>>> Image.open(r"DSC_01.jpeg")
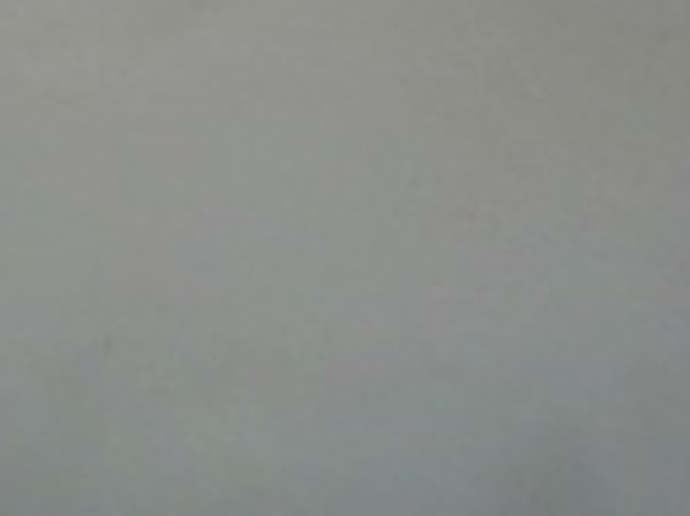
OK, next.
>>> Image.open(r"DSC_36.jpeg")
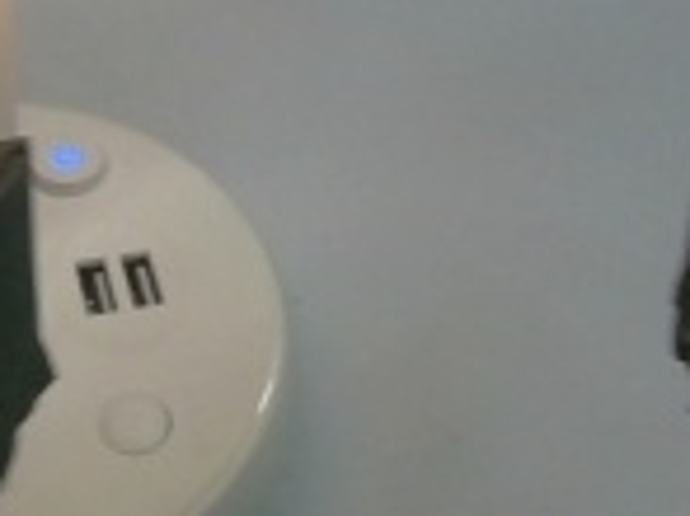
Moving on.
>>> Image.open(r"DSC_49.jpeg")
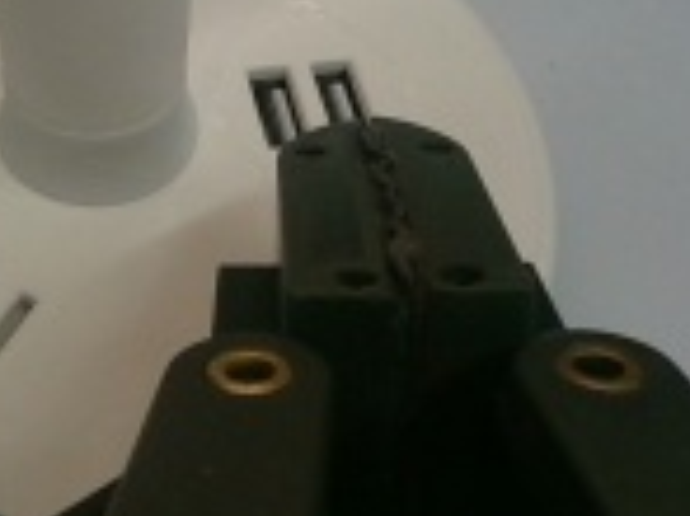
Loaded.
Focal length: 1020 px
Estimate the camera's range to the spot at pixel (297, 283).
8.0 cm from the camera.
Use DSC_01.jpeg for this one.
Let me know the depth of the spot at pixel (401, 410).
Its depth is about 18.8 cm.
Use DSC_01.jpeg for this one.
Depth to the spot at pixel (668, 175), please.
That's 25.1 cm.
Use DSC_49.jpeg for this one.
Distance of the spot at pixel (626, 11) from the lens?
I'd estimate 19.3 cm.
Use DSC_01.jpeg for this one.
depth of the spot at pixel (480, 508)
17.8 cm, roughly.
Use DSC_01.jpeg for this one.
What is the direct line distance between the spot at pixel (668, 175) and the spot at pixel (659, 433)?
It comes to 7.9 cm.
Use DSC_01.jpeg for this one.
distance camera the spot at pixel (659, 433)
About 19.6 cm.
